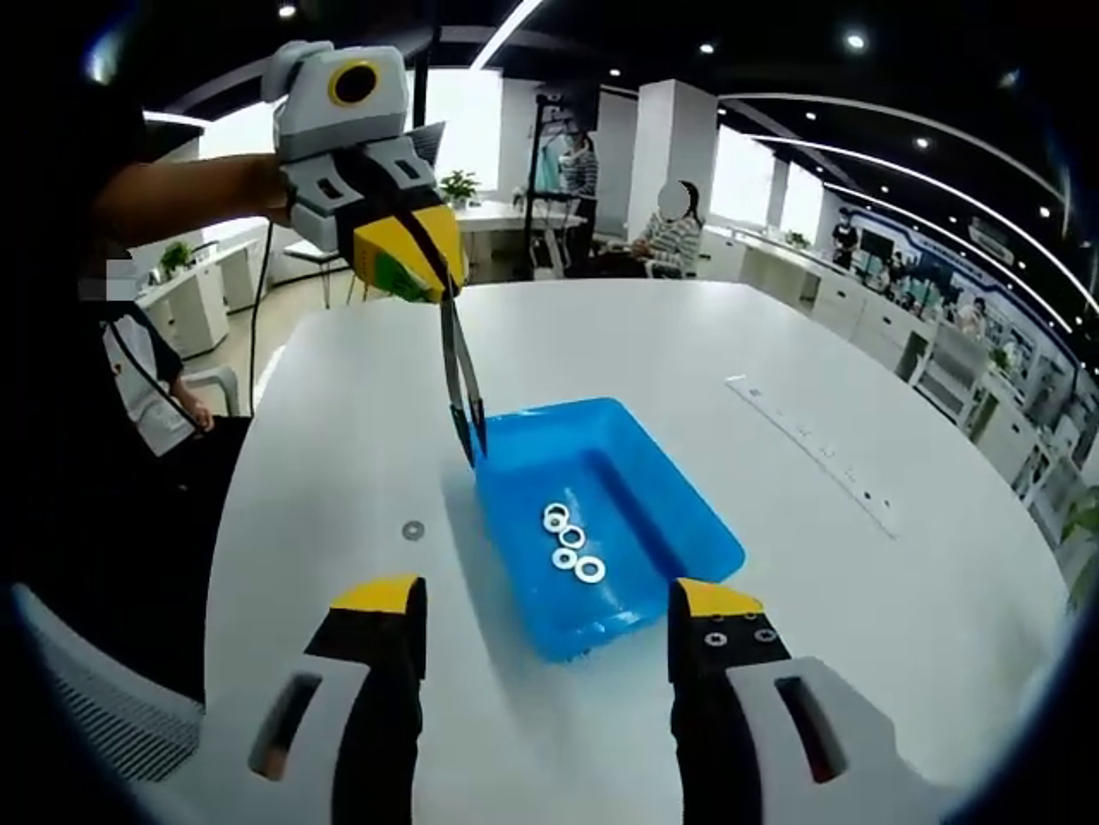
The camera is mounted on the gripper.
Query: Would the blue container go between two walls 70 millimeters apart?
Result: no
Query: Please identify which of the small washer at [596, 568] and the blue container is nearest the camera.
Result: The closer one is the small washer.
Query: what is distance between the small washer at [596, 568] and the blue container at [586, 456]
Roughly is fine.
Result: Around 105 millimeters, point to point.
